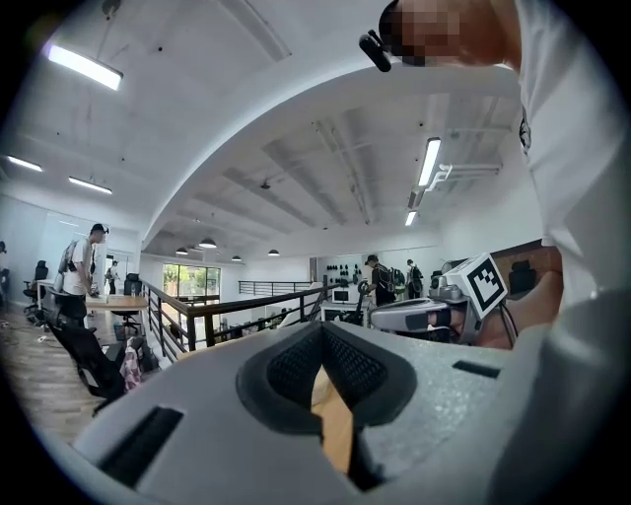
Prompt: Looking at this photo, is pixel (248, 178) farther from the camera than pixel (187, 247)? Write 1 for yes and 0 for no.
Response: 0

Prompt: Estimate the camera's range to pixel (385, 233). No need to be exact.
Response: Around 19 ft.

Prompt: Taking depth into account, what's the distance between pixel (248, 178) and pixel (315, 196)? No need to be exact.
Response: Around 6 ft.

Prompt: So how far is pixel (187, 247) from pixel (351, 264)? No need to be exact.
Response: Around 25 ft.

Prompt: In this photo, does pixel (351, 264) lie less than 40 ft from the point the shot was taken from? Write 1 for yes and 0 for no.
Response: 1

